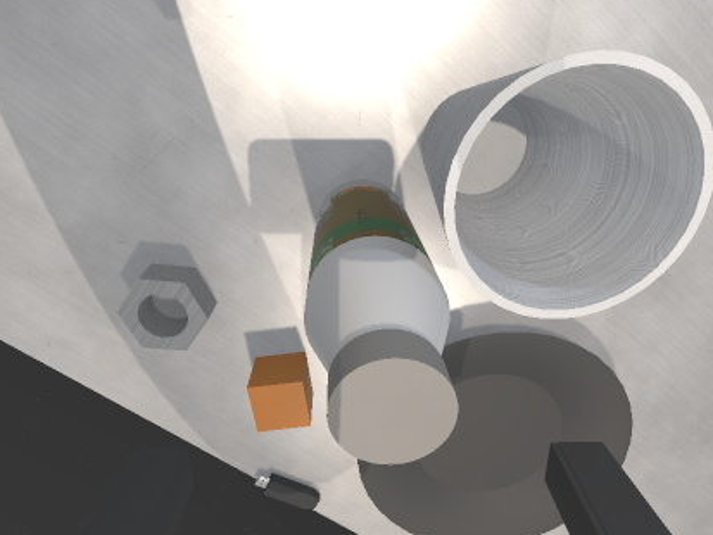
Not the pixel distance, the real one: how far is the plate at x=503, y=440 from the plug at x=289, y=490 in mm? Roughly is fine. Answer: 138 millimetres
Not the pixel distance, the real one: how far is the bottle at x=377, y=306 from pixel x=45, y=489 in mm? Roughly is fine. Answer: 608 millimetres
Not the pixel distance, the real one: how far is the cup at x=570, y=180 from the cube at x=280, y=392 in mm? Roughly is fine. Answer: 169 millimetres
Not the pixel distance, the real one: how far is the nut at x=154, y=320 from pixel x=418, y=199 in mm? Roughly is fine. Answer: 150 millimetres
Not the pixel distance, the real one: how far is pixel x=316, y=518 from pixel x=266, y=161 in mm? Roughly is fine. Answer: 729 millimetres
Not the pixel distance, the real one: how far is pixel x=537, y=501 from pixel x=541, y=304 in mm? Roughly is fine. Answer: 221 millimetres
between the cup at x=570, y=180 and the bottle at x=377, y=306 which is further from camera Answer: the cup
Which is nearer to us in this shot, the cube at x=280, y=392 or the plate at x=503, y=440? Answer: the cube
